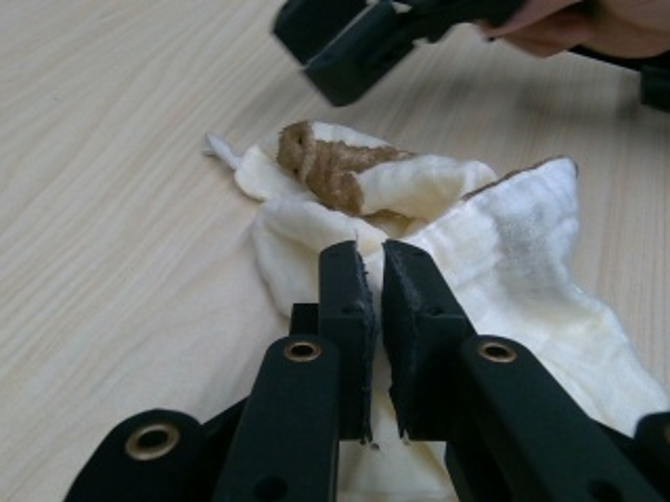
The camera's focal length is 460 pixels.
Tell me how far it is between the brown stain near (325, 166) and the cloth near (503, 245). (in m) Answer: 0.079m.
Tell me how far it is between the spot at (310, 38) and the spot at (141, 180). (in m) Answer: 0.100m.
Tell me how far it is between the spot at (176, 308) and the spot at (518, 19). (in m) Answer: 0.178m.
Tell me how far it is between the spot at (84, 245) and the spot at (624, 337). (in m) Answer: 0.202m.
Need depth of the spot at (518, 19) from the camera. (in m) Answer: 0.185m.
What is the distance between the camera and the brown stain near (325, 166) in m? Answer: 0.183m.
